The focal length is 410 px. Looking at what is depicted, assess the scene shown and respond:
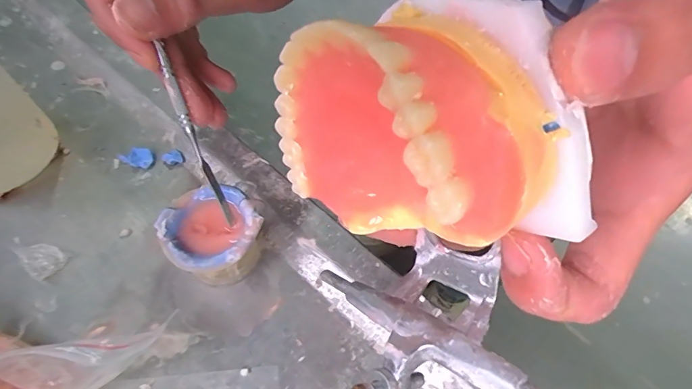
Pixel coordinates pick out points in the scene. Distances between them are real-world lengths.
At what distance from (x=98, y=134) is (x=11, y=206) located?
0.206ft

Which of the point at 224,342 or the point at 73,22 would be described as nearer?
the point at 224,342

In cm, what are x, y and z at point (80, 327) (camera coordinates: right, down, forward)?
(-13.3, 6.6, 20.4)

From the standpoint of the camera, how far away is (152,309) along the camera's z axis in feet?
0.694

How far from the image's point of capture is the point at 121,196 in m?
0.241

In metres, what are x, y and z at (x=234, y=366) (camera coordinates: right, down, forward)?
(-0.054, 0.084, 0.199)

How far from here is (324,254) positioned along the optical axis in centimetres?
22.2

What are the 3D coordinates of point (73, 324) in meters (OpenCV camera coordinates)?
(-0.136, 0.065, 0.204)

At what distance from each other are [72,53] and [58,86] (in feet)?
0.100

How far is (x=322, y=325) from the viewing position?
0.211 meters

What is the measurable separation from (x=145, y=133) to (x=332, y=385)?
0.630 feet

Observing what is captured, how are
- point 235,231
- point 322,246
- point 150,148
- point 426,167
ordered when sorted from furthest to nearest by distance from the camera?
point 150,148
point 322,246
point 235,231
point 426,167

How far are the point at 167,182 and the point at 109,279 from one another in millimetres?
63

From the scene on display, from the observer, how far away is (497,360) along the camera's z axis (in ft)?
0.342

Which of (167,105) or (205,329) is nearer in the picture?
(205,329)

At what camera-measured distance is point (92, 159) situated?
251 millimetres

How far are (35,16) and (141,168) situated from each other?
0.174 m

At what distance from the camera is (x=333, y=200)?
0.117 metres

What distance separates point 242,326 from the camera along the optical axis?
20.8 centimetres

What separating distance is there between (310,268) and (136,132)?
5.78 inches

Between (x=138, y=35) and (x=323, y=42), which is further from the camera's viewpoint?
(x=138, y=35)

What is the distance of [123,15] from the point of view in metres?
0.157

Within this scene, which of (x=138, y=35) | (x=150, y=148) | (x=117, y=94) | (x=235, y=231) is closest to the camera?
(x=138, y=35)
